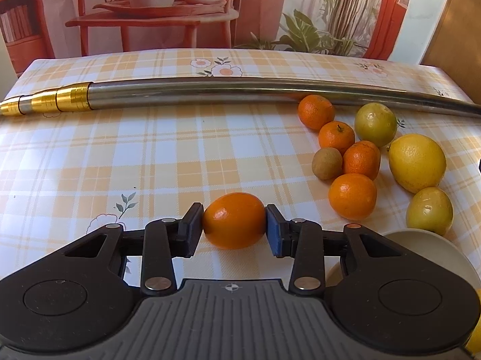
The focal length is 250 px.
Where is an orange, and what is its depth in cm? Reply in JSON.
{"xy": [234, 220], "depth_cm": 12.6}
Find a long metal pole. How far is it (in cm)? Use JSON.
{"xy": [85, 96], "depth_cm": 22.0}
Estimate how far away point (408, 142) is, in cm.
18.8
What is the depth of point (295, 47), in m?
0.663
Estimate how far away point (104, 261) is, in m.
0.065
